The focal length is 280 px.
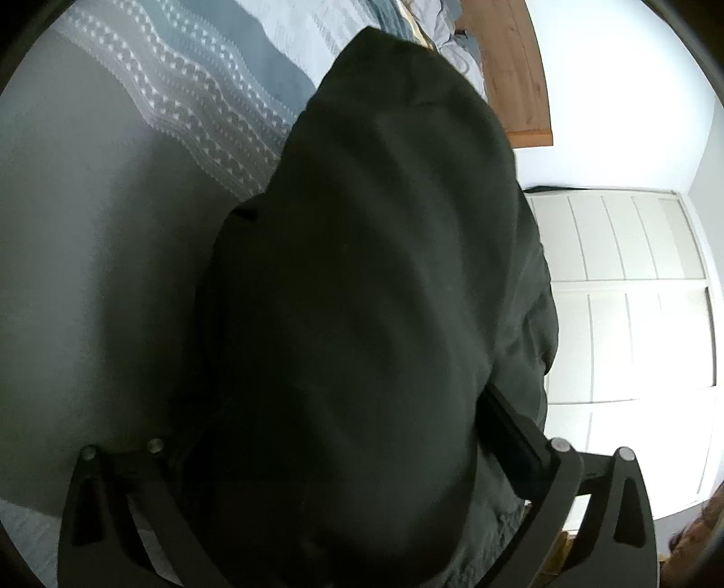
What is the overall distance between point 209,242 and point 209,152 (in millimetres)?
39

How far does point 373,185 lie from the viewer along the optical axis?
65 millimetres

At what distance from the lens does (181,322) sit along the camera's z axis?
0.278 feet

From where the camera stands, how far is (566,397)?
4.048 feet

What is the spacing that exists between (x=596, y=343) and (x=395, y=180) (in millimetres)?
1827

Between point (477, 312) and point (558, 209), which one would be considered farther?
point (558, 209)

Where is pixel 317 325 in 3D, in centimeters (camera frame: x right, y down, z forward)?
(-0.9, 0.5, 6.2)

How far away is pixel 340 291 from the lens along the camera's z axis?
6.3 cm

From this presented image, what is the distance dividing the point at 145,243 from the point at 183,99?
0.200 ft

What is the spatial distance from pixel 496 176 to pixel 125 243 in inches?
4.65

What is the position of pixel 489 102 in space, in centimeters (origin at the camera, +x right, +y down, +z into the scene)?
(67.0, -103.5, 103.6)

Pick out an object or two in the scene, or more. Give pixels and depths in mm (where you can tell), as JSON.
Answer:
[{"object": "wooden headboard", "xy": [516, 68]}, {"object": "big dark green garment", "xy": [362, 294], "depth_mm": 62}, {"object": "bed", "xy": [113, 226]}]

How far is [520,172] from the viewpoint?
149.7 cm

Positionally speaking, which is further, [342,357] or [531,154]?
[531,154]

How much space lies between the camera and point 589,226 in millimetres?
1344

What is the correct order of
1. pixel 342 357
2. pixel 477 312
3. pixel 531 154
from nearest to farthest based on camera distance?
pixel 342 357 < pixel 477 312 < pixel 531 154

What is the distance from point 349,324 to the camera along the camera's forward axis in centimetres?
6.2

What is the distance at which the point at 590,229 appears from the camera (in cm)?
133.8
